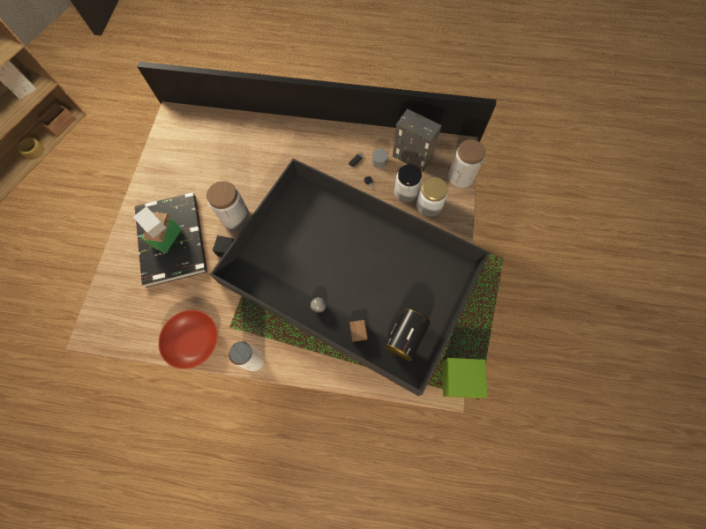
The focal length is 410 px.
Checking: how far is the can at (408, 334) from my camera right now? Approximately 98.0 centimetres
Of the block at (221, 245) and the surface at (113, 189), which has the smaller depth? The block at (221, 245)
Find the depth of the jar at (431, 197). Approximately 108.8 centimetres
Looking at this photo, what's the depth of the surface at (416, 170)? Approximately 111.4 centimetres
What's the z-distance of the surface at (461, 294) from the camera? Approximately 109.0 centimetres
